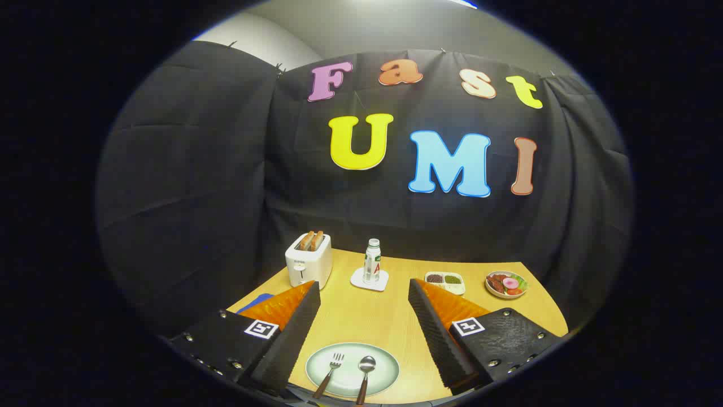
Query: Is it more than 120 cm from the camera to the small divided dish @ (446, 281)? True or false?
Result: False
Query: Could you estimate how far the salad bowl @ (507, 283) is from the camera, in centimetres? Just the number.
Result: 51.6
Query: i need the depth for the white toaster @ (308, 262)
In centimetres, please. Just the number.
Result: 51.2
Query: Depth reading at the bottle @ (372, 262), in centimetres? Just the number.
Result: 60.0
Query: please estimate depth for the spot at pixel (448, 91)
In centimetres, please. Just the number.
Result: 58.1
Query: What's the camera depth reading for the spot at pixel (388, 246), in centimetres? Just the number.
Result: 83.7
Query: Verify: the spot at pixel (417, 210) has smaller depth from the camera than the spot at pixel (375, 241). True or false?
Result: False
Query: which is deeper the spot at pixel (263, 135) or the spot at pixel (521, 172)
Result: spot at pixel (263, 135)
